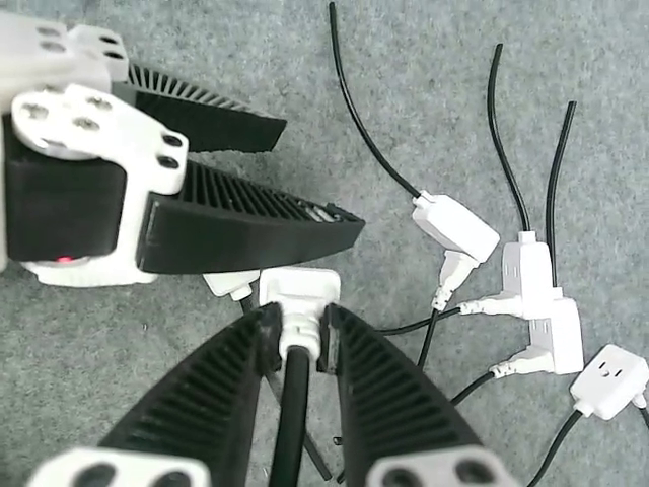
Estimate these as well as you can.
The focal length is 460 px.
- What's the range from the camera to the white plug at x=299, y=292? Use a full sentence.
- The white plug at x=299, y=292 sits 140 millimeters from the camera.
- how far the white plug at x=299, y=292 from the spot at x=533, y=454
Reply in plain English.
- Straight-line distance, the white plug at x=299, y=292 to the spot at x=533, y=454: 285 millimeters.
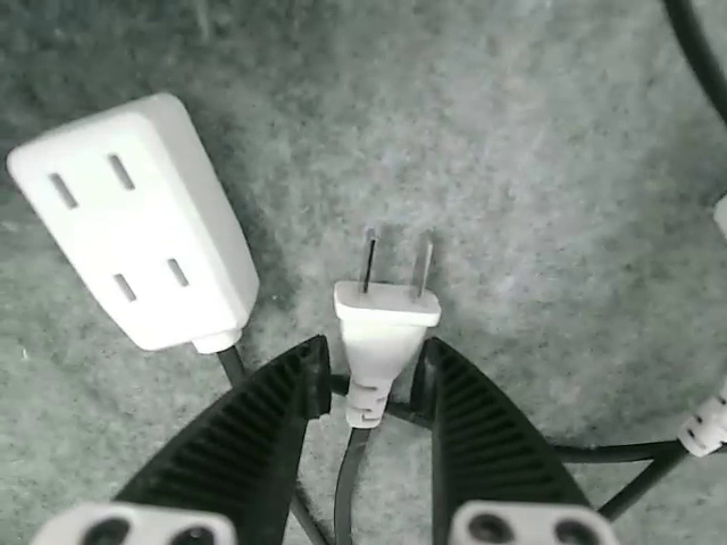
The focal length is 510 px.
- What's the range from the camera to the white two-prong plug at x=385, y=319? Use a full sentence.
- The white two-prong plug at x=385, y=319 sits 116 millimeters from the camera.
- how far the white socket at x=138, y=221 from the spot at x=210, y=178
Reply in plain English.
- Straight-line distance, the white socket at x=138, y=221 to the spot at x=210, y=178: 17 millimeters.
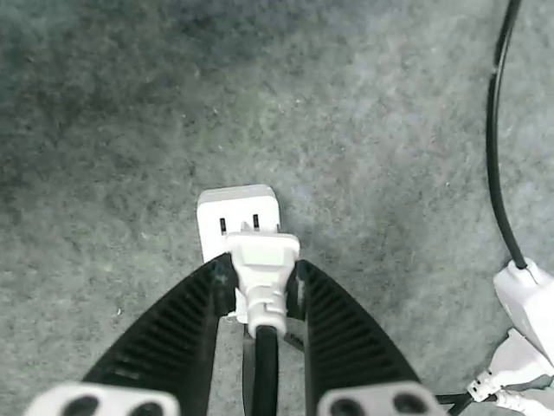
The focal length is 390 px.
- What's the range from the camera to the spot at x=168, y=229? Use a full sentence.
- The spot at x=168, y=229 sits 159 millimeters from the camera.
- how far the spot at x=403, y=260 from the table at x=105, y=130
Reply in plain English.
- Straight-line distance, the spot at x=403, y=260 to the table at x=105, y=130: 136 millimeters.
